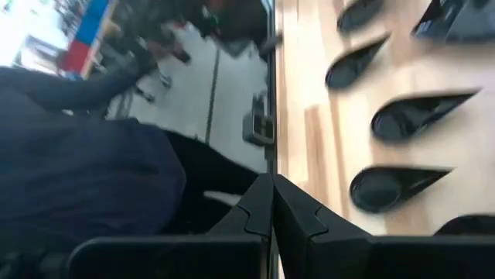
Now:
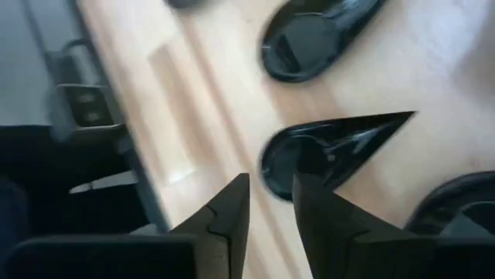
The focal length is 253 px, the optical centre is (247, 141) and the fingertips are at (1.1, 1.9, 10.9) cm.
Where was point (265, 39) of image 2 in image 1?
[377, 114]
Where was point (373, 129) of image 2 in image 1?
[425, 177]
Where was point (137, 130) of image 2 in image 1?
[280, 152]
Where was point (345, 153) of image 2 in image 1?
[405, 187]
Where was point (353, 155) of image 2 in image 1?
[410, 189]
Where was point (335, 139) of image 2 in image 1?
[402, 179]
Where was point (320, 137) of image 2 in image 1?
[394, 174]
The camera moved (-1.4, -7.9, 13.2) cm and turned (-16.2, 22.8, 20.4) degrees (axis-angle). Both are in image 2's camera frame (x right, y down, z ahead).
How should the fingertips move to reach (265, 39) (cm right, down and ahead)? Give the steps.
Match in image 1: (377, 114)
Lens distortion: small, but the shift is too small to rely on once the turn is undone
Depth ~ 16.4 cm
Right of the camera = (x - centre x) * depth / focal length = (265 - 247) * 16.4 / 253 = 1.2 cm
Down from the camera = (y - centre y) * depth / focal length = (39 - 141) * 16.4 / 253 = -6.6 cm
Offset = (right, down, depth) - fingertips = (1.2, -6.6, 16.4) - (1.1, 1.9, 10.9) = (0.1, -8.5, 5.5) cm
Would the fingertips close on that exact spot? no
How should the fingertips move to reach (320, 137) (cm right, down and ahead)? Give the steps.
Match in image 1: (394, 174)
Lens distortion: small
Corrected for the turn = (394, 174) rotated by (16.2, -22.8, -20.4) degrees = (273, 72)
Disparity in y = 72 - 137 = -65 px
Pixels from centre = 72 - 141 = -69 px
Depth = (focal length * move down - pixels from centre * move ahead) / disparity = (253 * (-7.9) - (-69) * 13.2) / (-65) = (-1998.7 - (-910.8)) / (-65) = -1087.9 / (-65) = 16.7 cm
Right of the camera = (x - centre x) * depth / focal length = (320 - 247) * 16.7 / 253 = 4.8 cm
Down from the camera = (y - centre y) * depth / focal length = (137 - 141) * 16.7 / 253 = -0.3 cm
Offset = (right, down, depth) - fingertips = (4.8, -0.3, 16.7) - (1.1, 1.9, 10.9) = (3.7, -2.2, 5.8) cm
Would the fingertips close on that exact spot? no
